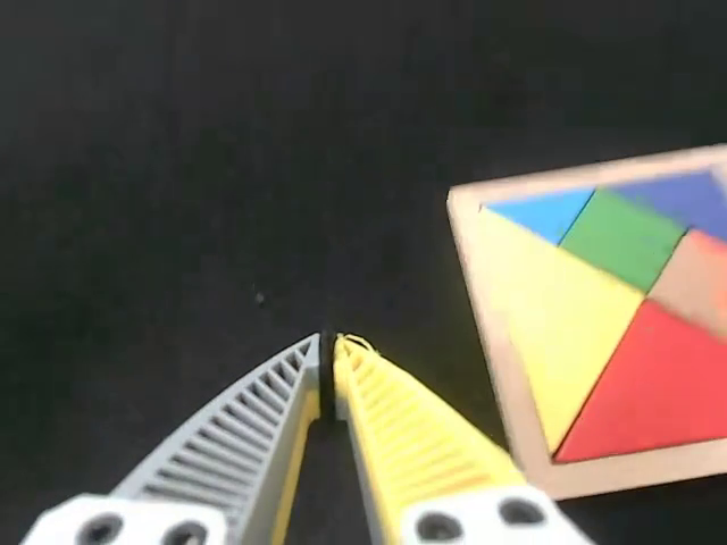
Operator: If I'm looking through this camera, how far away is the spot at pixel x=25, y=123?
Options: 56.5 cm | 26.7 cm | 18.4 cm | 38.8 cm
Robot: 26.7 cm
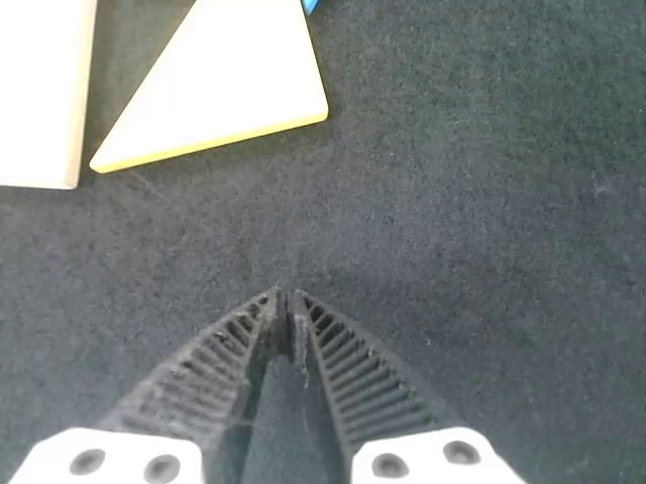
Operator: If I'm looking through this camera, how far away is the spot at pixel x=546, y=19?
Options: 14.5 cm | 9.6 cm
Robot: 14.5 cm
